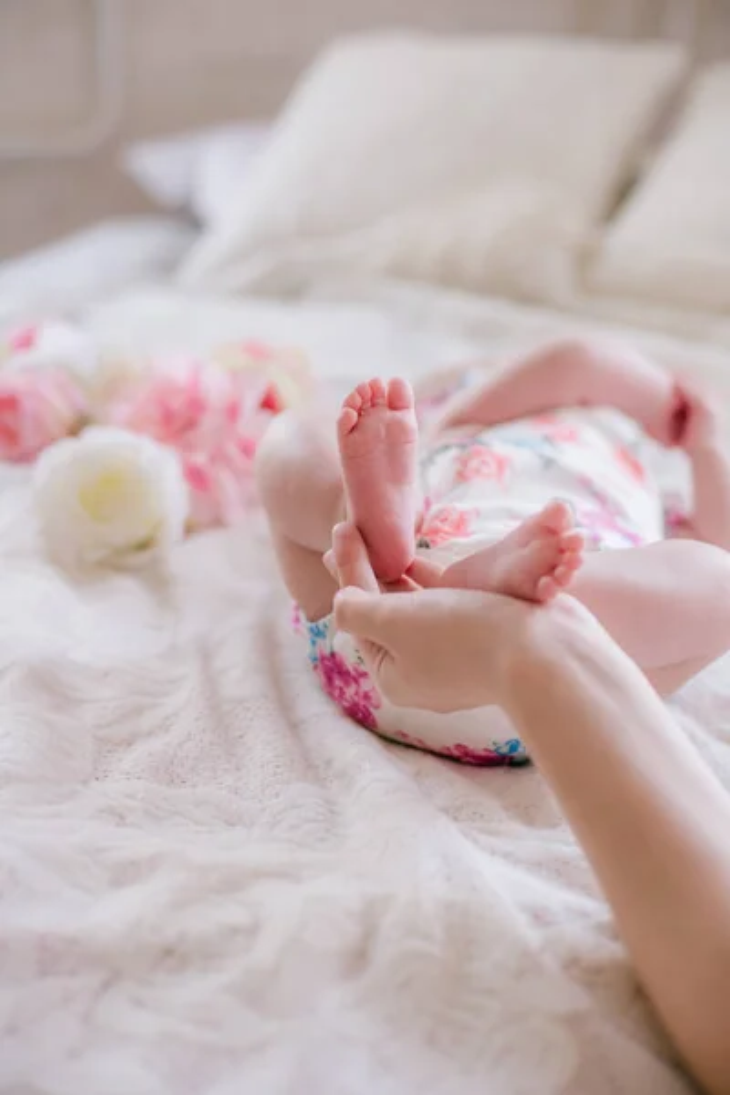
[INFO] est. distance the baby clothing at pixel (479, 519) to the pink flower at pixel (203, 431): 22.7 centimeters
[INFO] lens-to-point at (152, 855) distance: 73.2 centimeters
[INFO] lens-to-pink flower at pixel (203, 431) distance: 103.0 centimeters
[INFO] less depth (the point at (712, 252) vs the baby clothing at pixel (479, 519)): The baby clothing at pixel (479, 519)
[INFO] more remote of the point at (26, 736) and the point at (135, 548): The point at (135, 548)
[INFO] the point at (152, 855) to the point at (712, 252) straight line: 78.4 centimeters
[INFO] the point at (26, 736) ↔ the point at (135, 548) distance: 19.7 centimeters
